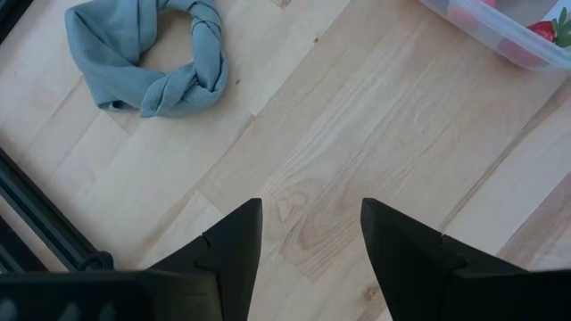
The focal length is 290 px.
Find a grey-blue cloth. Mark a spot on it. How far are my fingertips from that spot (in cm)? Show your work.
Where the fingertips would meet: pixel (314, 213), depth ≈ 11.0 cm
Grey-blue cloth: pixel (110, 25), depth ≈ 27.9 cm
Ahead = object depth − fingertip depth = 27.9 − 11.0 = 16.9 cm
Right of the fingertips ≈ -18.3 cm
Down from the fingertips ≈ -15.4 cm
Distance = √(ahead² + right² + down²) = √(16.9² + (-18.3)² + (-15.4)²) = 29.3 cm
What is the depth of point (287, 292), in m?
0.261
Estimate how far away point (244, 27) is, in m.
0.285
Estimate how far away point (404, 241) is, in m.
0.073
